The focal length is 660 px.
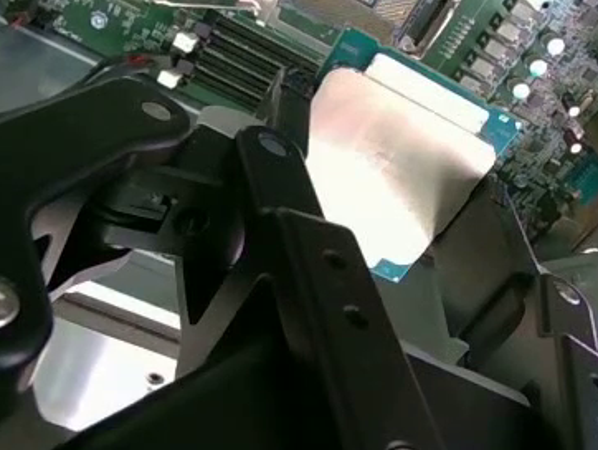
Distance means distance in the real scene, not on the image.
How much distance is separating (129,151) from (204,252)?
0.078ft

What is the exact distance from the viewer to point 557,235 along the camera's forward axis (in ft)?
1.109

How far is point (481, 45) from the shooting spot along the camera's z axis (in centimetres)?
30.3

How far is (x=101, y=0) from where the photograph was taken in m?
0.303

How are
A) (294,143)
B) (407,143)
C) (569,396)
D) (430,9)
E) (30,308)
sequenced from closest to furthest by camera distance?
(30,308) → (569,396) → (294,143) → (407,143) → (430,9)

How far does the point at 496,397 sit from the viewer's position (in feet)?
0.303

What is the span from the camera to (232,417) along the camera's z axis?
7.0 centimetres

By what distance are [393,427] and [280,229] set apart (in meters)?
0.032

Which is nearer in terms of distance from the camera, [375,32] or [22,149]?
[22,149]

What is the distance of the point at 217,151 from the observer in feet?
0.379

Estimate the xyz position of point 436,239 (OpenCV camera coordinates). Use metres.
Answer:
(0.034, 0.003, 0.160)

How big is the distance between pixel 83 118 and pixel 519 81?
260mm

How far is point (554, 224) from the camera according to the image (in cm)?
33.9

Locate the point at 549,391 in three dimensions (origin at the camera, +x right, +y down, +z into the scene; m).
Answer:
(0.036, 0.024, 0.093)

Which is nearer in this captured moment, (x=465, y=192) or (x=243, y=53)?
(x=465, y=192)

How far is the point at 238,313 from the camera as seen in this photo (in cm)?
9.5

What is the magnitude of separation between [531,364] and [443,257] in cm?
5.2

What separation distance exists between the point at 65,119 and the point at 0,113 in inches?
7.39

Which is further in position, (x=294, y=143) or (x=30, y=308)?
(x=294, y=143)

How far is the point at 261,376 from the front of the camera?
76 millimetres

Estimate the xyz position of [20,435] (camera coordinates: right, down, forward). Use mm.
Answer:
(-27, 20, 65)

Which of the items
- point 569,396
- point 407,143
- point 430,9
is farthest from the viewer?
point 430,9

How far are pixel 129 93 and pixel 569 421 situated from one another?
8.2 cm
